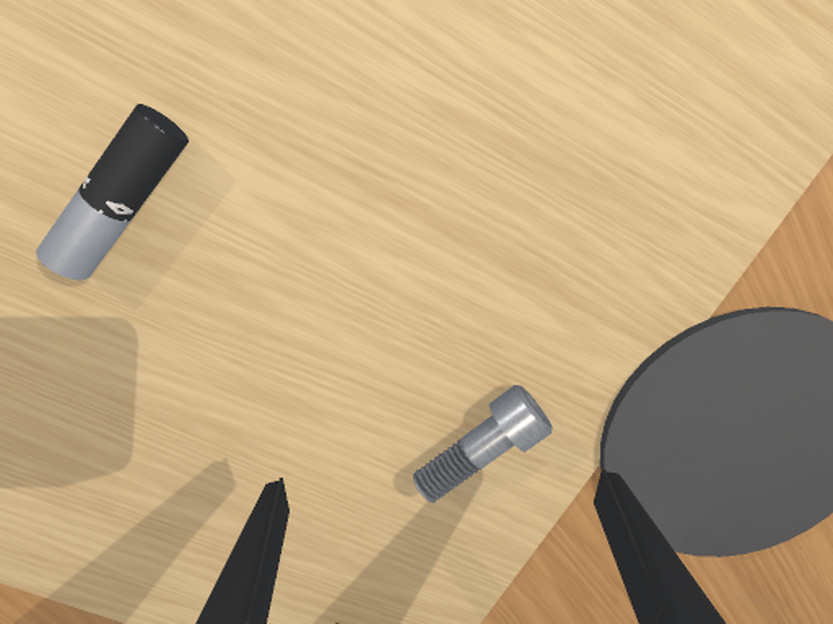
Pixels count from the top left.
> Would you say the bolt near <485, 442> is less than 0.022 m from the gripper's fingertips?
nope
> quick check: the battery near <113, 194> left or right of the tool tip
left
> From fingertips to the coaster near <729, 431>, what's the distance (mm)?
109 mm
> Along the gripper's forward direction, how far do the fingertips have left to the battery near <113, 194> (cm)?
4.4 cm
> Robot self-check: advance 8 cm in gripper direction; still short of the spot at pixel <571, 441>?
nope
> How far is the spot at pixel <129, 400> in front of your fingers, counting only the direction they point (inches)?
1.7 in
